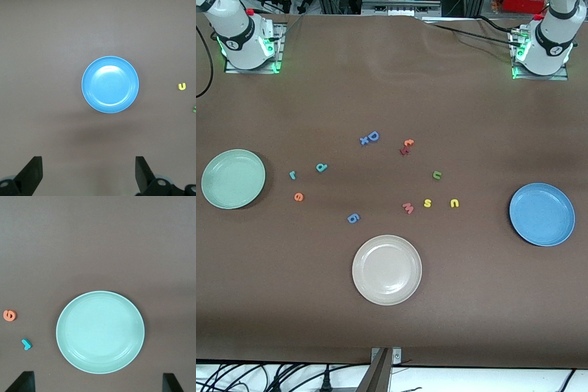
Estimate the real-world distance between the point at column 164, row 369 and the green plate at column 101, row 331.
~18.9 cm.
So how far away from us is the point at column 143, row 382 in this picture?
~53.6 cm.
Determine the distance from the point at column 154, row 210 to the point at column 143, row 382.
~40.8 cm.
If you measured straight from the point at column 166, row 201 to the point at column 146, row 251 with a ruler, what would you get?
~11.0 cm.
